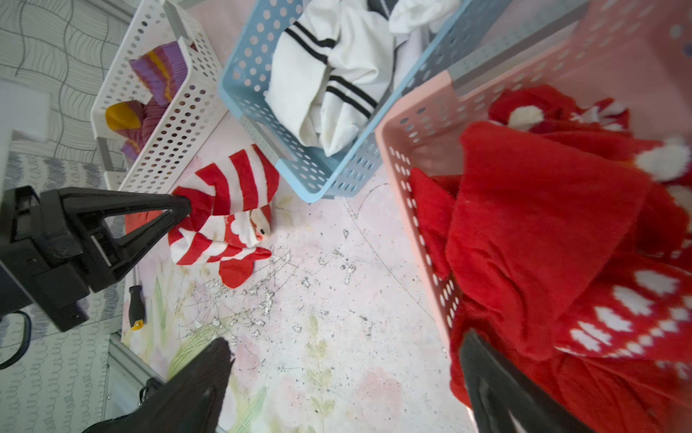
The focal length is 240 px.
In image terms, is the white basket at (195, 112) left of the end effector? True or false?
true

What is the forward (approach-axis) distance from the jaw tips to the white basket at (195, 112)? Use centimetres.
34.1 centimetres

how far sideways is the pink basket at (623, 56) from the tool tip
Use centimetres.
right: 21.9 centimetres

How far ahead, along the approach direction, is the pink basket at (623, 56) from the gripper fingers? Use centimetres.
15.9 centimetres

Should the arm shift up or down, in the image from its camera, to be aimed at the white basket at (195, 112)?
up

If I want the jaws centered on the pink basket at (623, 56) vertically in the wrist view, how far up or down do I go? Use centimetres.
up: 10.5 centimetres

